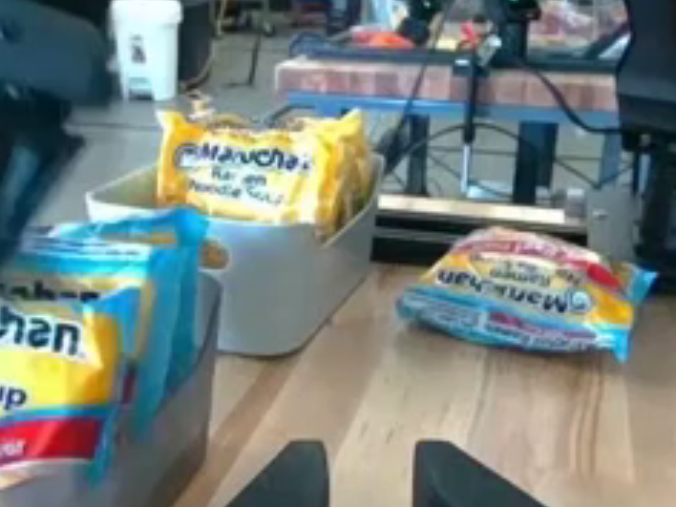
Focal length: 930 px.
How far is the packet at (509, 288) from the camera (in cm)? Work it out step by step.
Physical size ~ 12.0 cm
Edge pixels: (427, 275), (633, 309)
Size in pixels = sqrt((633 - 427)**2 + (309 - 275)**2) = 209 px
Distance from the camera = focal length * physical size / size in pixels = 930 * 12.0 / 209 = 53.4 cm
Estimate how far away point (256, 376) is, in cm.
51.2
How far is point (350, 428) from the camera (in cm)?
46.1
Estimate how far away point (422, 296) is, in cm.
56.1
